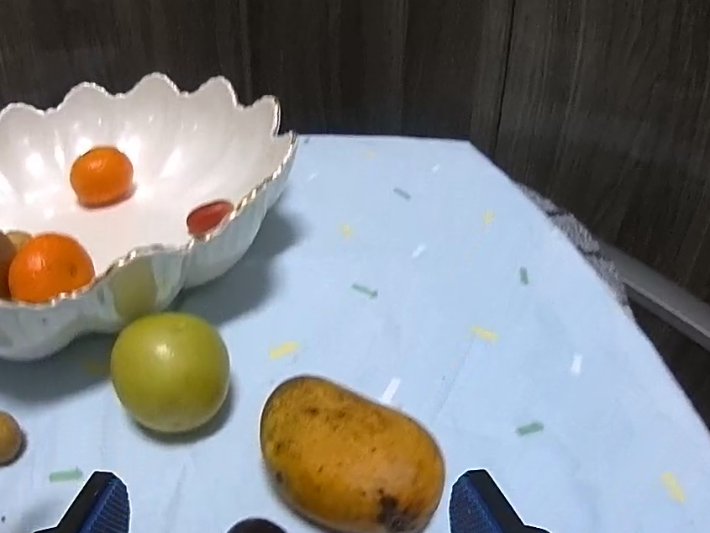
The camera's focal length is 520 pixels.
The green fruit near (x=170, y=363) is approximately 4.6cm in width.
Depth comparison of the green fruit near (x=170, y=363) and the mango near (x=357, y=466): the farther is the green fruit.
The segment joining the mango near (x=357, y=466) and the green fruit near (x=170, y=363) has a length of 7.7cm.
